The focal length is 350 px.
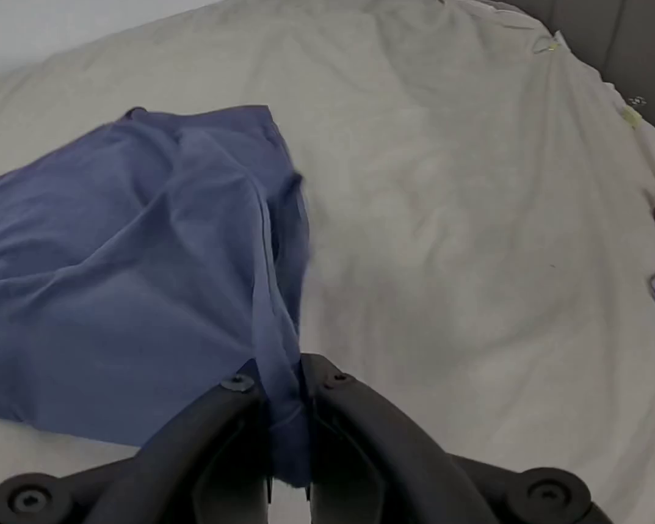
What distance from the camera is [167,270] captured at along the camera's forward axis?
22.7 centimetres

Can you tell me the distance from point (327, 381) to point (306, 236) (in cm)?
18.0

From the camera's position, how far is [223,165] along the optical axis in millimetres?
259

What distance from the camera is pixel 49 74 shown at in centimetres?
55.8

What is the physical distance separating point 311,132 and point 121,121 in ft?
0.715

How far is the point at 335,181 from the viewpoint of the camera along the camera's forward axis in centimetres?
29.7

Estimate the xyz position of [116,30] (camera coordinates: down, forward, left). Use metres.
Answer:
(-0.696, 0.762, 0.644)

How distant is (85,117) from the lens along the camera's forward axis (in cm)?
39.4

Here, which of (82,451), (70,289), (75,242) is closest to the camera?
(82,451)

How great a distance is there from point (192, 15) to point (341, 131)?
716 mm

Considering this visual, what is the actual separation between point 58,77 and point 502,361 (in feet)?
2.934

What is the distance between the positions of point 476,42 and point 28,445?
711mm

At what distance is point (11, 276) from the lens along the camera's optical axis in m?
0.224

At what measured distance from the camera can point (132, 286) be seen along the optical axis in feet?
0.725

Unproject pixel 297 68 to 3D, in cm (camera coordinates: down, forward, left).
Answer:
(-25.9, 41.4, 3.6)

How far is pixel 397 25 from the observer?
48.9cm

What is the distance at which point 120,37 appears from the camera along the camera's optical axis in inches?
26.25

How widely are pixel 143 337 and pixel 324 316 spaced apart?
0.402 feet

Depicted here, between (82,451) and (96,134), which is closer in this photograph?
(82,451)

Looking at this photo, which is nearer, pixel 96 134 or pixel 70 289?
pixel 70 289

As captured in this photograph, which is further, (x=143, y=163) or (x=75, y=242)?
(x=143, y=163)

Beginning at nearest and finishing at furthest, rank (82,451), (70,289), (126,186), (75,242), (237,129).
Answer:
(82,451) → (70,289) → (75,242) → (126,186) → (237,129)

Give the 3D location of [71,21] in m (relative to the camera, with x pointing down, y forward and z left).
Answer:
(-0.724, 0.685, 0.789)
